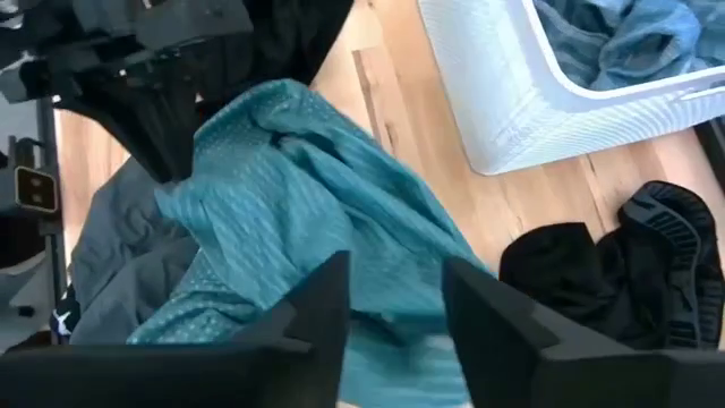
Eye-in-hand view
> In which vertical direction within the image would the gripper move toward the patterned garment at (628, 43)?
up
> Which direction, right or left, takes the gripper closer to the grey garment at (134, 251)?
left
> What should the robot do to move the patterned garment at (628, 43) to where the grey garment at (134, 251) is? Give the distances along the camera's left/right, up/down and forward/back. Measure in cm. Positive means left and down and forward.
(+42.6, +16.4, +10.7)
